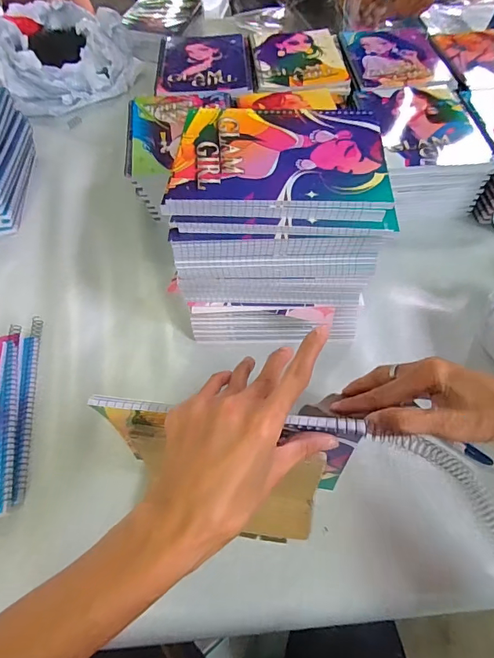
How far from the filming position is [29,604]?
0.24m

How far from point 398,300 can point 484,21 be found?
1.00m

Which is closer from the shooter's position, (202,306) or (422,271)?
(202,306)

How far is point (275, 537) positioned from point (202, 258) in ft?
0.89

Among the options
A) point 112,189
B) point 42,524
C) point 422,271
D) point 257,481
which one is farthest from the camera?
point 112,189

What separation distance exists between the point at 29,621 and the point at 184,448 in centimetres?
12.5

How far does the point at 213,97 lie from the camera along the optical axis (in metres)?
0.65

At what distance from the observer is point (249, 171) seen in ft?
1.25

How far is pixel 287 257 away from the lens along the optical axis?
1.304 ft

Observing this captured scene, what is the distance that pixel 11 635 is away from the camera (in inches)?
9.02

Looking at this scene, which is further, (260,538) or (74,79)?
(74,79)

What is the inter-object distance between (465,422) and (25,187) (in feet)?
2.36

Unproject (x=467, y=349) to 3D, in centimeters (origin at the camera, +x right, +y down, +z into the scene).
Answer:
(26.7, 2.5, 49.9)

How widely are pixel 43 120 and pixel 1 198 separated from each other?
0.28 meters

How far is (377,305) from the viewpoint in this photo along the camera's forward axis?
54.5 cm

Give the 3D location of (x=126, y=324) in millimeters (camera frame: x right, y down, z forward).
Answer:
(-152, -5, 519)

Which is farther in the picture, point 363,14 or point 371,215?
point 363,14

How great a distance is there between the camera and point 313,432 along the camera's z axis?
288 mm

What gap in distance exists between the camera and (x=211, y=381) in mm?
311

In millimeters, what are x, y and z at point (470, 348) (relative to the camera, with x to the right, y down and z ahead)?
(271, 24, 500)

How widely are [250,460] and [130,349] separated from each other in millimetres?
308

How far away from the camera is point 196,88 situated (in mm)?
675

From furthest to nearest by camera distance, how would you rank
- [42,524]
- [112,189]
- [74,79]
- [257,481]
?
[74,79], [112,189], [42,524], [257,481]
